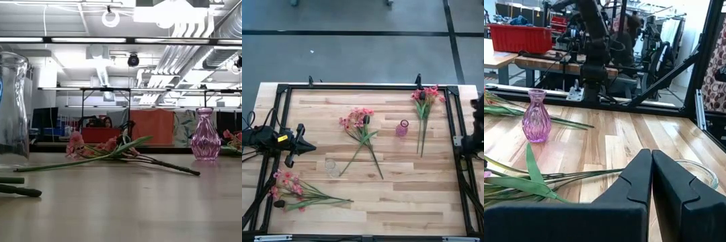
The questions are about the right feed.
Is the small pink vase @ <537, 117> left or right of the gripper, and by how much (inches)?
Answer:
8.5 left
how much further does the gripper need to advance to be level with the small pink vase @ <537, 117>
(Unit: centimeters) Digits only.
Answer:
34.4
